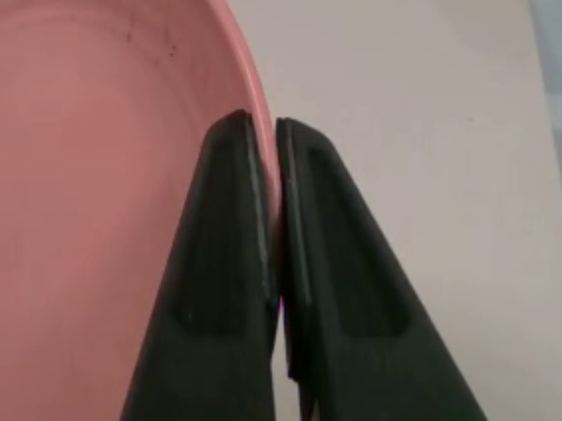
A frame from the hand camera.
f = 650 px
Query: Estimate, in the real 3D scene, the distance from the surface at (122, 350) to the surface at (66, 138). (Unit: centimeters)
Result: I'd say 5.4cm.
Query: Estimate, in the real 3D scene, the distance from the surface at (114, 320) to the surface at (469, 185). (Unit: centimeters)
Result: I'd say 40.6cm.
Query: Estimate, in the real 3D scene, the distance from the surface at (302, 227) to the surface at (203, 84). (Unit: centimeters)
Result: I'd say 5.3cm.
